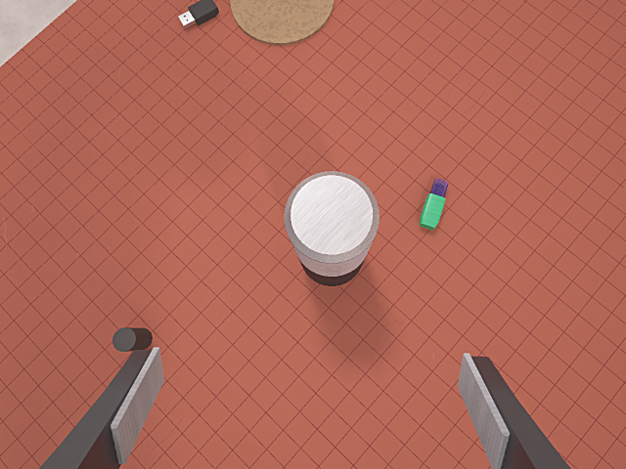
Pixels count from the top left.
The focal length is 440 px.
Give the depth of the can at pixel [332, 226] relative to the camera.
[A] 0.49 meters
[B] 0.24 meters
B
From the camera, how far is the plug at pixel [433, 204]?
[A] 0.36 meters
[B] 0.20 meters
A
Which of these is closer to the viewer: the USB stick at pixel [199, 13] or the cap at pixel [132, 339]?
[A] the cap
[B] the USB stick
A
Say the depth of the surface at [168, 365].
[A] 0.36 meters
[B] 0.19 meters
A
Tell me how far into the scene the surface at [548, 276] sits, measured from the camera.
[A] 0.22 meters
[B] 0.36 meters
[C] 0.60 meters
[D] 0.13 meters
B
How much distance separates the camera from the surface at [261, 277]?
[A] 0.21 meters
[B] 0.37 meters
B
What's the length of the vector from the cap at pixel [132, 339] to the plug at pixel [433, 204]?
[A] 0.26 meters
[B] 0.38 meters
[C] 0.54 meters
A
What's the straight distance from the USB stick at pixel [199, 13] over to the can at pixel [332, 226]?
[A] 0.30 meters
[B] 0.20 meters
A
